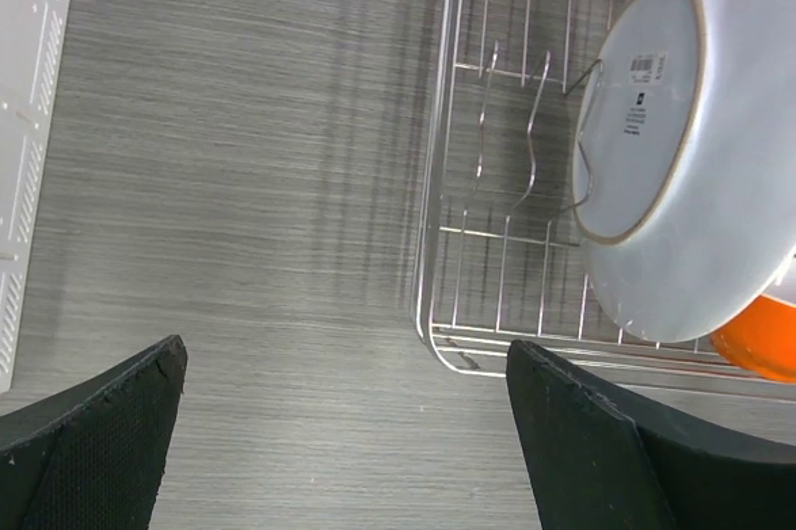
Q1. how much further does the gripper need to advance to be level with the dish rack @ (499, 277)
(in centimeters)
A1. Roughly 16 cm

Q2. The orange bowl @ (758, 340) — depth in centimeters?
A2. Roughly 29 cm

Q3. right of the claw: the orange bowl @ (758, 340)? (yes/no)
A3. Yes

